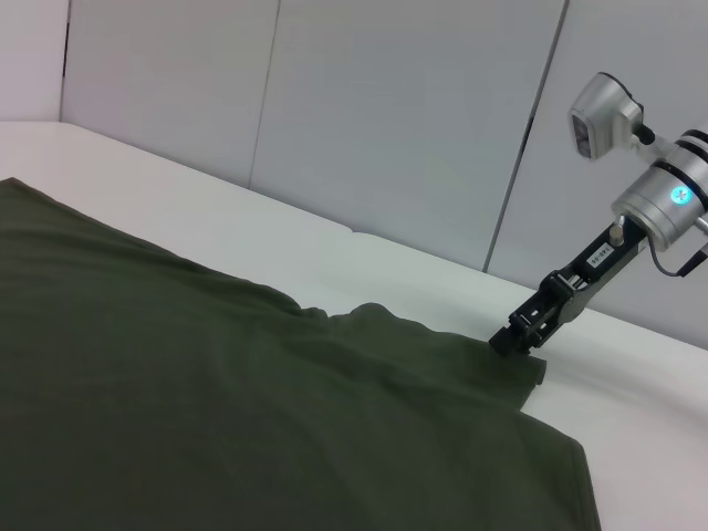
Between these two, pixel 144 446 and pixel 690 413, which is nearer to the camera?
pixel 144 446

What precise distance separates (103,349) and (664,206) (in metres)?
0.43

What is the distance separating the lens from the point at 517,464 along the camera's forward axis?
1.459 ft

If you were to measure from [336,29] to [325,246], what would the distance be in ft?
0.97

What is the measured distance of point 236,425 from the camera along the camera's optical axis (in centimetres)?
42.3

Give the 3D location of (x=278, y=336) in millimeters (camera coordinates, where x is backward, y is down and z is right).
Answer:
(-553, 55, -56)

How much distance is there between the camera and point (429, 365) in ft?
1.84

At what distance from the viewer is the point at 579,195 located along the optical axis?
80.7 centimetres

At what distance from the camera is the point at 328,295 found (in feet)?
2.19

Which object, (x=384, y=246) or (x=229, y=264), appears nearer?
(x=229, y=264)

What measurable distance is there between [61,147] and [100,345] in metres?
0.59

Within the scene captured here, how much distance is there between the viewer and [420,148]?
2.874ft

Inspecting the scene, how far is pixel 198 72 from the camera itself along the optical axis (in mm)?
997

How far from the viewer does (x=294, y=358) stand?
522 millimetres

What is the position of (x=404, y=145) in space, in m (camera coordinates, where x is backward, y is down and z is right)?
(-0.885, -0.164, 0.076)

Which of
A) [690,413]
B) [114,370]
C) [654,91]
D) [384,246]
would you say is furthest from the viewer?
[384,246]

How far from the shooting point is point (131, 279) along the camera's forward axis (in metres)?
0.60

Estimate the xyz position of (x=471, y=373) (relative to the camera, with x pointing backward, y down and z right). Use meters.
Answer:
(-0.565, 0.087, 0.105)

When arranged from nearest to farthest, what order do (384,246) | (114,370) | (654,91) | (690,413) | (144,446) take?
(144,446), (114,370), (690,413), (654,91), (384,246)

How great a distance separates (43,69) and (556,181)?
79.0 centimetres

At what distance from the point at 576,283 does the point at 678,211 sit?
0.10 meters

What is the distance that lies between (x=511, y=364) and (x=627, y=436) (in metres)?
0.11

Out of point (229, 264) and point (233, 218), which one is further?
point (233, 218)
